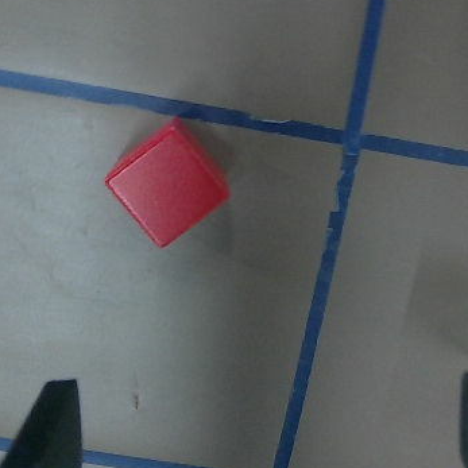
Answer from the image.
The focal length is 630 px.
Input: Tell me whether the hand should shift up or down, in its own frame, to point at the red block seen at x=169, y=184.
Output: up
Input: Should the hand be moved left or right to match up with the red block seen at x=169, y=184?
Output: left
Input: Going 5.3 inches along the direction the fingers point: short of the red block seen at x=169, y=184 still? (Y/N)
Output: Y
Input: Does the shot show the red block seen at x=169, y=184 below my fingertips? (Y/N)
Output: N
